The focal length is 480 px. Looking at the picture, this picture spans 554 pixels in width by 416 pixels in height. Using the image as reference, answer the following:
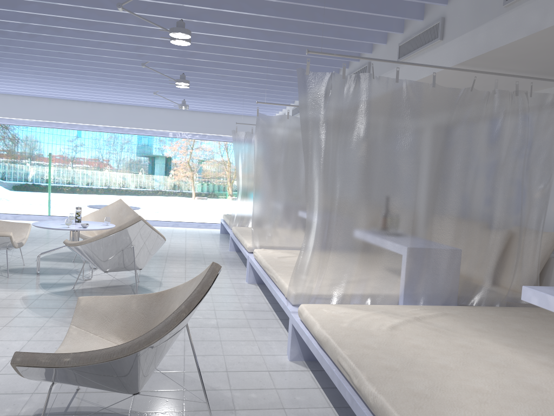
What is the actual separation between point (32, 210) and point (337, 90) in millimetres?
10143

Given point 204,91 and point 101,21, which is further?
point 204,91

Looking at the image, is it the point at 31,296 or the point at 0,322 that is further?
the point at 31,296

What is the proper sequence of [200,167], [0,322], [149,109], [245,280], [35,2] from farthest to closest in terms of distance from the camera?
[200,167] → [149,109] → [245,280] → [35,2] → [0,322]

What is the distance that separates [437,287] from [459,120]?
1154mm

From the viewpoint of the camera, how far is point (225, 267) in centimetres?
609

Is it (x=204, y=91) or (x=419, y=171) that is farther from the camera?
(x=204, y=91)

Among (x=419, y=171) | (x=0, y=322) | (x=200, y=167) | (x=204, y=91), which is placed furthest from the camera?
(x=200, y=167)

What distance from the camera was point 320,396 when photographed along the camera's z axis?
2.61 meters

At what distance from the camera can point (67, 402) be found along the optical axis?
235cm

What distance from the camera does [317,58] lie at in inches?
211

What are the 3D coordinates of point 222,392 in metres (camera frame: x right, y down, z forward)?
(-0.29, 0.99, 2.57)

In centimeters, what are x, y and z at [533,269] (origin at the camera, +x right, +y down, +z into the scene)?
(184, 44, 344)

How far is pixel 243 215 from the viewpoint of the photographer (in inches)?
294

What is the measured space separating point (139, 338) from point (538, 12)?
2487 mm

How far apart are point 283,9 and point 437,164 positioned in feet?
5.79

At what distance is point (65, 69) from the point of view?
6.82 meters

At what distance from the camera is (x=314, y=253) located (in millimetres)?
3084

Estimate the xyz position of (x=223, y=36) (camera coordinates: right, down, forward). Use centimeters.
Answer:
(-50, -160, 448)

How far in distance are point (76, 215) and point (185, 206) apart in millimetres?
6677

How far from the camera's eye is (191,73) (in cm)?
647

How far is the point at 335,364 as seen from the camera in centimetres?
227

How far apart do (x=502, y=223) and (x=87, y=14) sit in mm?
3825
